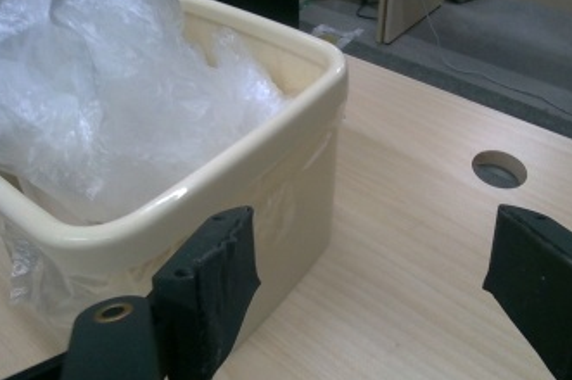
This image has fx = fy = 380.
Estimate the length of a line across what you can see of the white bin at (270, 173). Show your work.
True size ≈ 18.8 cm
Opposite edges: (33, 303), (344, 65)
Apparent size = √((344 - 33)² + (303 - 65)²) = 392 px
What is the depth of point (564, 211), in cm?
31.4
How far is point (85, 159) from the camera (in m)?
0.150
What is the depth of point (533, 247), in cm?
8.2
